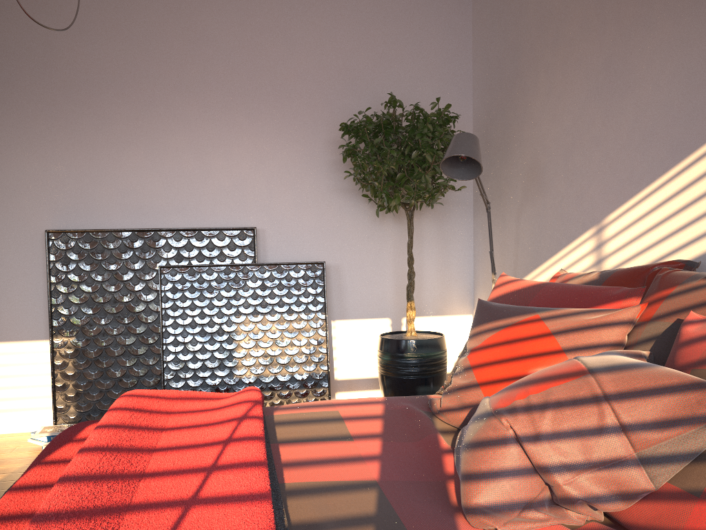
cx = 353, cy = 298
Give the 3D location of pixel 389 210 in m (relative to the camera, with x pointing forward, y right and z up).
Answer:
(3.85, 0.23, 0.55)

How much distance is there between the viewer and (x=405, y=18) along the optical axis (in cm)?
405

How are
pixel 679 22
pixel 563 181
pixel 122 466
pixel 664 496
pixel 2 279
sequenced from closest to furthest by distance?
1. pixel 664 496
2. pixel 122 466
3. pixel 679 22
4. pixel 563 181
5. pixel 2 279

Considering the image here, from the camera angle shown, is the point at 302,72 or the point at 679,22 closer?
the point at 679,22

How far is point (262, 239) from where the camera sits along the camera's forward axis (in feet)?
13.0

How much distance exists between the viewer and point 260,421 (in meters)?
1.67

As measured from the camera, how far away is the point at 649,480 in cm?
120

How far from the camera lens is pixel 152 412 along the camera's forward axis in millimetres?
1877

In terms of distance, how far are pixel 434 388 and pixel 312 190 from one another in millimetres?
1499

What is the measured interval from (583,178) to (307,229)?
70.9 inches

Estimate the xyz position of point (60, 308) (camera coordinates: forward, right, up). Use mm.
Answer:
(3677, -1763, -61)

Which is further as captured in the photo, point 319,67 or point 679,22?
point 319,67

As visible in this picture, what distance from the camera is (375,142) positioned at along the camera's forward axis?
3.48 meters

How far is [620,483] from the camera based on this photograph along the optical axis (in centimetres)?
122

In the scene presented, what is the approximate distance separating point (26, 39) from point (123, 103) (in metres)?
0.64

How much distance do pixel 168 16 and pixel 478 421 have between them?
341cm

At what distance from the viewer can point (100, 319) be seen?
12.2 feet

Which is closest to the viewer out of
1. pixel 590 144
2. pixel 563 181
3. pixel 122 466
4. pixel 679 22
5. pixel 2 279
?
pixel 122 466

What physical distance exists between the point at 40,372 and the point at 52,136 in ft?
4.74

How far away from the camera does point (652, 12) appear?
7.80ft

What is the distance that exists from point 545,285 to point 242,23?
8.85 feet

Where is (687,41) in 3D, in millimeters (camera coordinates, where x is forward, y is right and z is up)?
(2202, 1207, 926)
